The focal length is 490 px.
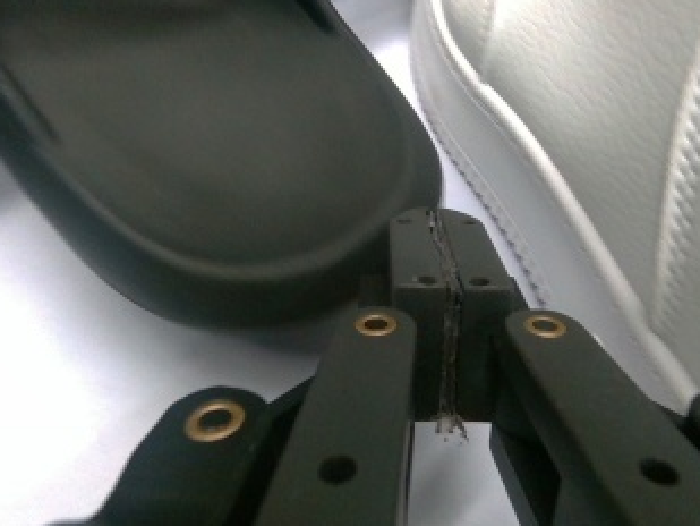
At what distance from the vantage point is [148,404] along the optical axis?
11.9 cm

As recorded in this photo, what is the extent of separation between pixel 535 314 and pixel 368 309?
0.088 feet

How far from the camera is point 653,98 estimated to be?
0.084 metres

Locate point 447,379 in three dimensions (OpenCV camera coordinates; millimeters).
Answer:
(17, 20, 85)

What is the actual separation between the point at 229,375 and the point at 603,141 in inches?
3.93

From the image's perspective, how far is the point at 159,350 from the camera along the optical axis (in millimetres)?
127

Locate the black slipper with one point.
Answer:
(200, 162)

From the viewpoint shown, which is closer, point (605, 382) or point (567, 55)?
point (605, 382)

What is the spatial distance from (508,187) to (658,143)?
0.170 feet

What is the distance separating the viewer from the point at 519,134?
12.2cm

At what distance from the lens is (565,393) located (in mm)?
59

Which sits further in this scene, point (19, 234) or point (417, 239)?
point (19, 234)

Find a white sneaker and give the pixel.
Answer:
(687,162)

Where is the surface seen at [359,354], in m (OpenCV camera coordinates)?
(0.001, 0.013, 0.069)

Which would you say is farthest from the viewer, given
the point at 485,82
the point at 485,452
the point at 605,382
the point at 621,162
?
the point at 485,82

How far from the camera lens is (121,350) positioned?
127 millimetres

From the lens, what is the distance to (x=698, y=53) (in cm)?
7.6

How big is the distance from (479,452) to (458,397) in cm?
3.7

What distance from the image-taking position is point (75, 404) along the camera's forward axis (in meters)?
0.119
